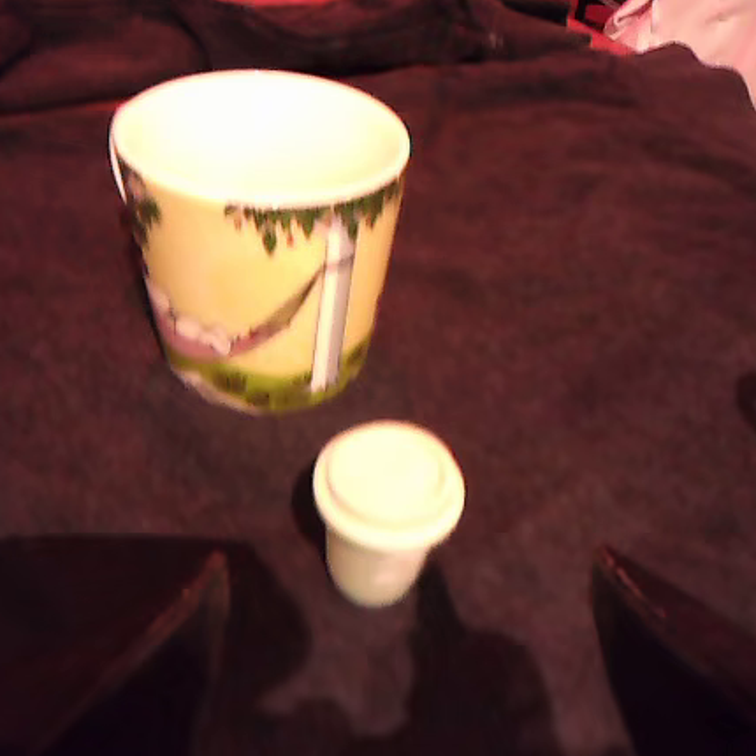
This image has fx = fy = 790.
Before I go further, how long is the yellow mug? Answer in mm. Number only.
106
How far from the camera would you say the yellow mug is? Answer in mm. Number only.
266
I'd like to know the width of the yellow mug. Answer in mm. Number only.
74
Straight-line distance, the dark blanket @ (635, 269) to the yellow mug @ (259, 176)? Answer in mm. Number only.
159
How far off is the dark blanket from whoever took this picture? Answer in mm. Number only.
326
